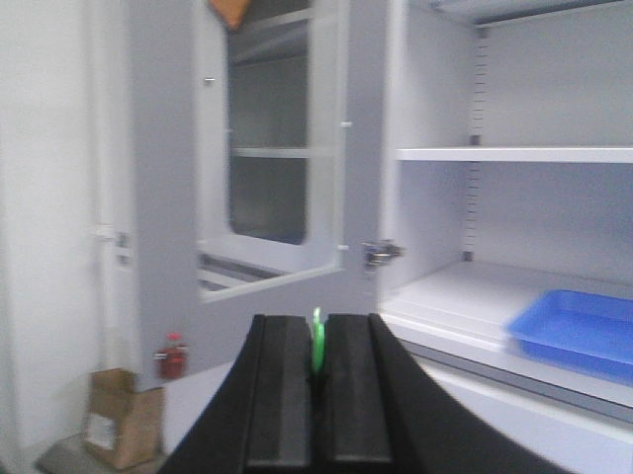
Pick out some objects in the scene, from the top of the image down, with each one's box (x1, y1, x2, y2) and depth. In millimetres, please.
white metal cabinet: [380, 2, 633, 408]; 726 mm
blue plastic tray: [507, 290, 633, 381]; 741 mm
red bottle: [154, 332, 188, 379]; 551 mm
white metal cabinet: [420, 361, 633, 474]; 631 mm

